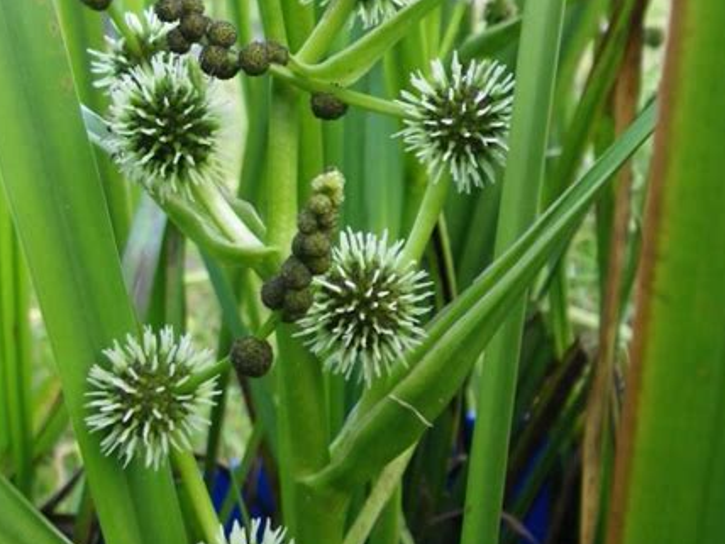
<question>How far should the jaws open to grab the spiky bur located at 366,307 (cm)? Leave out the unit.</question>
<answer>2.2</answer>
